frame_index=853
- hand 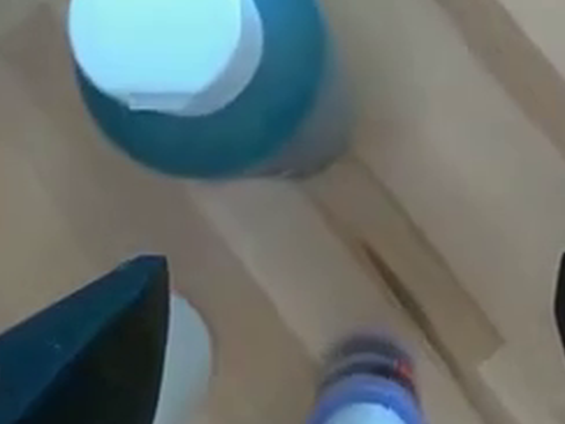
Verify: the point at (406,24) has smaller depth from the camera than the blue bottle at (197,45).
no
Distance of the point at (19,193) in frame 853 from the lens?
28.8 centimeters
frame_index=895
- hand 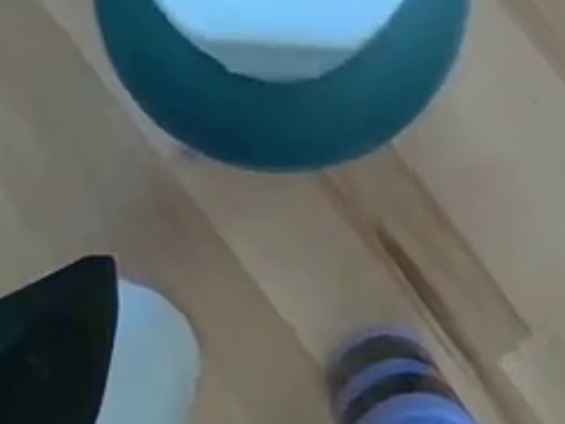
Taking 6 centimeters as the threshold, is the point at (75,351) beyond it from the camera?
yes
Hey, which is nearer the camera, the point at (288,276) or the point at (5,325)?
the point at (5,325)
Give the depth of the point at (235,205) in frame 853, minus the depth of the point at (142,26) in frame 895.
19.2 centimeters
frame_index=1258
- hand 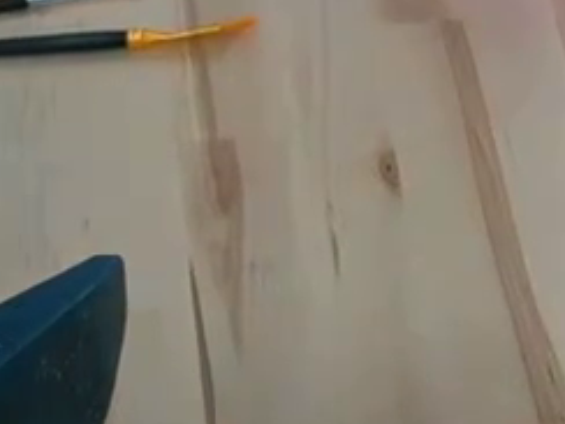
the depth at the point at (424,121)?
31.5 centimeters
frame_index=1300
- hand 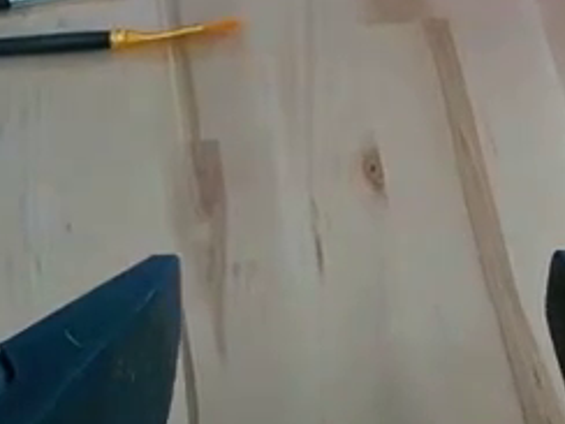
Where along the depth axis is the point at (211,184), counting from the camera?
29.9 centimeters
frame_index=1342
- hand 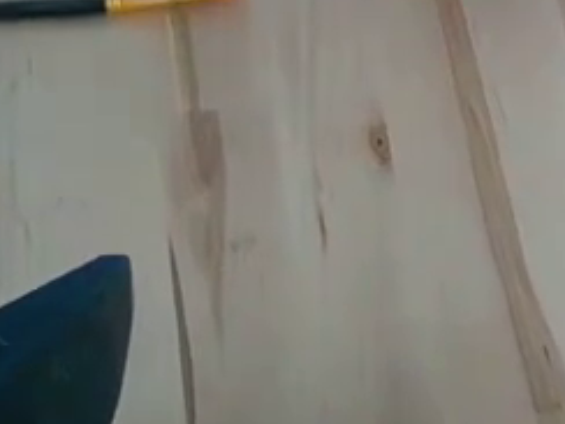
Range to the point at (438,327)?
27.5 centimeters
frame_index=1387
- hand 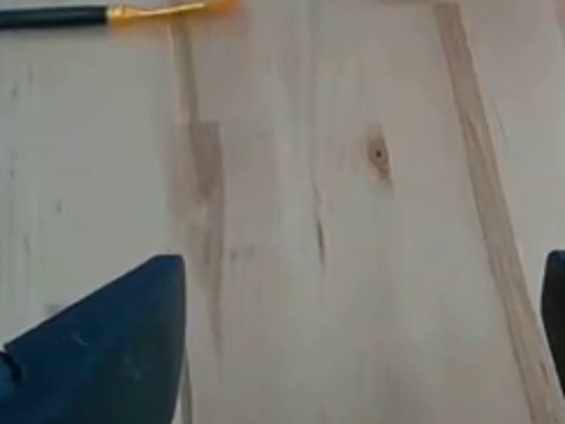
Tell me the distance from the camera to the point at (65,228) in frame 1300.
28.9 centimeters
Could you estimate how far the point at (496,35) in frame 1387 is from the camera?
31.6 centimeters
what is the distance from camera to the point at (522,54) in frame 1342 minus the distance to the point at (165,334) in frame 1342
4.5 centimeters
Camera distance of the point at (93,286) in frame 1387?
26.9 centimeters
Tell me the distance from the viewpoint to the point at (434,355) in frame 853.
26.9 centimeters
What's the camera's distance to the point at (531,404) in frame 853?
26.5 centimeters
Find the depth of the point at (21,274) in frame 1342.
26.6 centimeters
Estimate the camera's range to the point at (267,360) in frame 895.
23.8 centimeters
